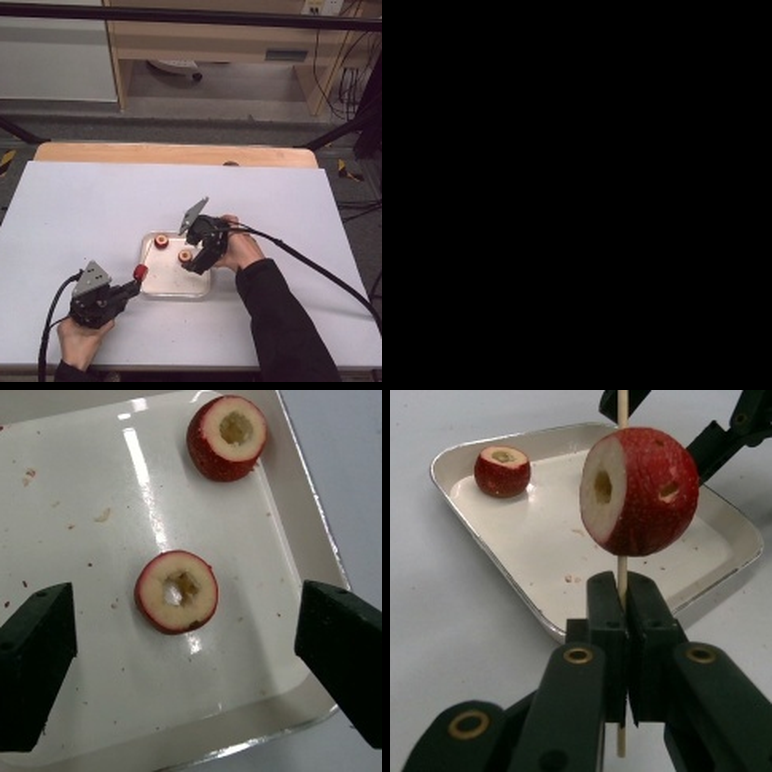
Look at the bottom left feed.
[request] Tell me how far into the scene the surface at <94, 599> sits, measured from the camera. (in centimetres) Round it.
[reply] about 13cm
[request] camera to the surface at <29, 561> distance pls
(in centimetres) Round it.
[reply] about 13cm
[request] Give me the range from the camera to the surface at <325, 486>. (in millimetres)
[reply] about 157mm
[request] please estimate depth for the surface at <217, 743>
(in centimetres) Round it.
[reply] about 11cm
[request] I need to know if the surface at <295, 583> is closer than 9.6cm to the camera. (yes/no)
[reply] no
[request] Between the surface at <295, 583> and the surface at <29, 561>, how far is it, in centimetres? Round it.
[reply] about 11cm
